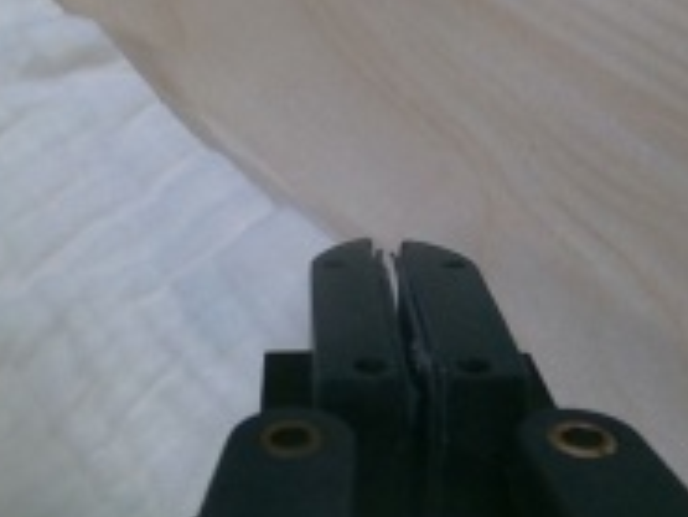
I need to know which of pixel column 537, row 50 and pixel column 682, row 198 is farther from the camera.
Pixel column 537, row 50 is the farther one.

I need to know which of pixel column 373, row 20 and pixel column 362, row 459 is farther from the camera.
Pixel column 373, row 20 is the farther one.

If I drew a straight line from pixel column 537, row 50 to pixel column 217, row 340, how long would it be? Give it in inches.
I'd say 3.3in.

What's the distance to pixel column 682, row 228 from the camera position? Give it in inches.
I'd say 5.4in.

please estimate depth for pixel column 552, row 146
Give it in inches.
Maybe 5.9in.

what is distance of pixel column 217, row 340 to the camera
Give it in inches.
About 5.5in from the camera.

